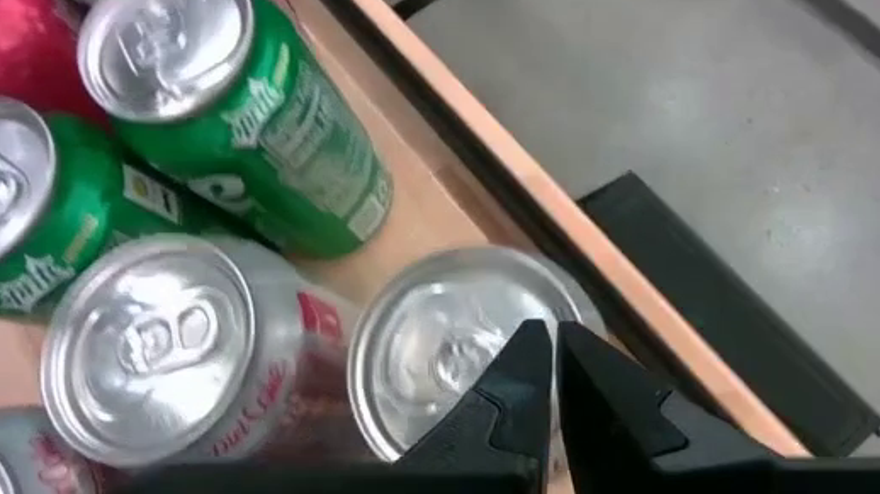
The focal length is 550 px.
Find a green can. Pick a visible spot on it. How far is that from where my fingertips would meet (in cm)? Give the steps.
Where the fingertips would meet: pixel (562, 348), depth: about 10.9 cm
Green can: pixel (225, 104), depth: about 15.4 cm
Ahead = object depth - fingertip depth = 15.4 - 10.9 = 4.5 cm
Right of the fingertips: about -9.0 cm
Down from the fingertips: about -6.1 cm
Total distance = sqrt(ahead^2 + right^2 + down^2) = sqrt(4.5^2 + (-9.0)^2 + (-6.1)^2) = 11.8 cm
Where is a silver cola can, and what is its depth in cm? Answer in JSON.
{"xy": [194, 355], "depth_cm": 13.0}
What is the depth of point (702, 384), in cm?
36.0
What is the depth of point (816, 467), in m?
0.036
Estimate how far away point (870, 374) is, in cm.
114.3
